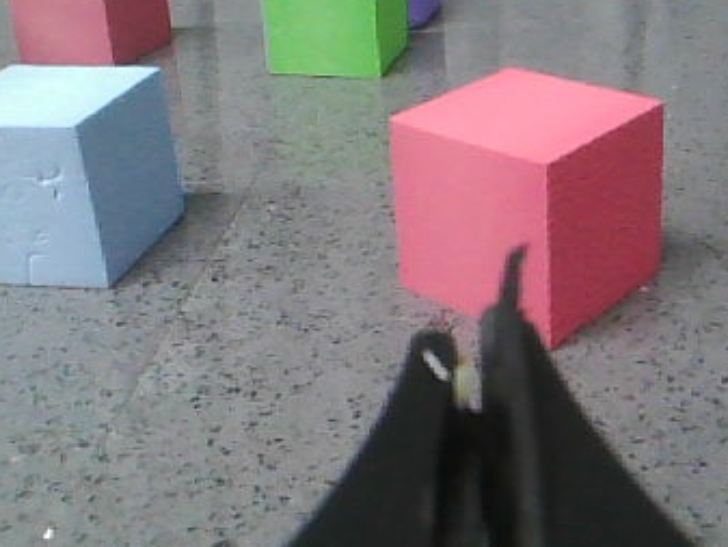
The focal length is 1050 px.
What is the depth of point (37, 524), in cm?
25.2
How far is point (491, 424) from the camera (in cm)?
9.5
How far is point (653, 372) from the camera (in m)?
0.292
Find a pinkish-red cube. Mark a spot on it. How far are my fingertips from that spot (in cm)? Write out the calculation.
Where the fingertips would meet: pixel (478, 407), depth ≈ 11.7 cm
Pinkish-red cube: pixel (528, 197), depth ≈ 29.1 cm
Forward = object depth − fingertip depth = 29.1 − 11.7 = 17.4 cm
Right of the fingertips ≈ 1.5 cm
Down from the fingertips ≈ -1.0 cm
Total distance = √(forward² + right² + down²) = √(17.4² + 1.5² + (-1.0)²) = 17.5 cm
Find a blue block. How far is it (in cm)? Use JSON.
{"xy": [50, 174], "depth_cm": 34.5}
